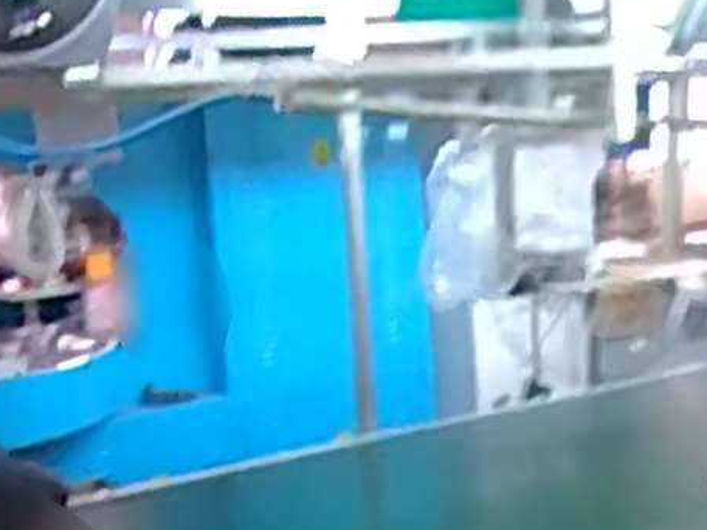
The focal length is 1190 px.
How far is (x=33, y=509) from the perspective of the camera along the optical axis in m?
0.951

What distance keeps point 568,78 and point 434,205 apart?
0.410m

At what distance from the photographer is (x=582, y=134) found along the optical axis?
9.325 feet

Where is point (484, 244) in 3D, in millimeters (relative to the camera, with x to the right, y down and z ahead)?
(296, -47, 2751)

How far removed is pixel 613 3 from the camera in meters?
2.358

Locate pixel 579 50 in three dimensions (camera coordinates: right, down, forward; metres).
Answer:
(0.502, -0.480, 2.736)

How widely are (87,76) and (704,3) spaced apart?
4.240 feet

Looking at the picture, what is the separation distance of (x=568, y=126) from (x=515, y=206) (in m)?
0.224

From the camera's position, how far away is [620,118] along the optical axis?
2367 millimetres

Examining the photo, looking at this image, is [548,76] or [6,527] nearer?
[6,527]

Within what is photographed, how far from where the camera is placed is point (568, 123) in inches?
110.24

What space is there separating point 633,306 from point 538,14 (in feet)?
2.311

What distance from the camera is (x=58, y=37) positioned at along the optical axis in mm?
1659

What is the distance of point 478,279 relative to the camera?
2736 mm

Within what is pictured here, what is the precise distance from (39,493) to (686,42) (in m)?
1.843

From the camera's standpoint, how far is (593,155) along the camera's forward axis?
2.882 metres

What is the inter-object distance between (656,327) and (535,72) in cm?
66.8

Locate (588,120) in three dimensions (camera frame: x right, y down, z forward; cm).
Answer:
(53.6, -33.2, 280.5)

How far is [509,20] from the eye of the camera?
102.86 inches
